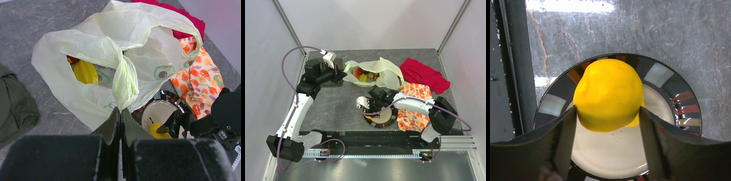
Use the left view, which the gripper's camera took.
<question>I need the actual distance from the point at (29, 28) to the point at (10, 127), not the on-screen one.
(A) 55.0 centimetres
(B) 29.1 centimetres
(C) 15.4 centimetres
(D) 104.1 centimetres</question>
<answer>B</answer>
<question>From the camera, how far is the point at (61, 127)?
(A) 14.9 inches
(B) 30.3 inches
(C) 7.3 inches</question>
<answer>A</answer>
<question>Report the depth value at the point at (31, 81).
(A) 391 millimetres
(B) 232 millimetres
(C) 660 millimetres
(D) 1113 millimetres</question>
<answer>A</answer>
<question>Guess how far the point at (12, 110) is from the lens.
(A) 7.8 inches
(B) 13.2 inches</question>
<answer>B</answer>
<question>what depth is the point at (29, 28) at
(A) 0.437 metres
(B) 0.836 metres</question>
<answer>A</answer>
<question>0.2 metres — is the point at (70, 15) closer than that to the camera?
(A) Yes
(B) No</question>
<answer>B</answer>
